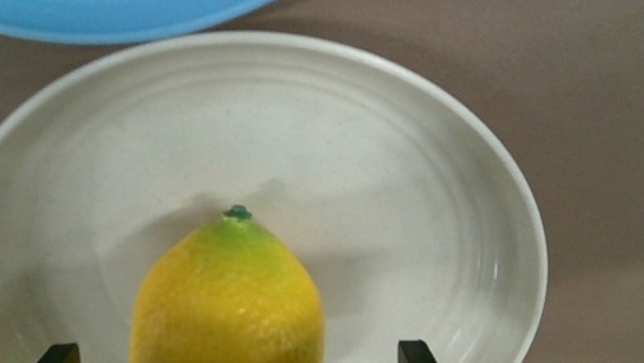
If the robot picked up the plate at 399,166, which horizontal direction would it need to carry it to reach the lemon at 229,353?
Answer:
Left
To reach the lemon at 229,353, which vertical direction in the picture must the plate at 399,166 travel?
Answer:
Down
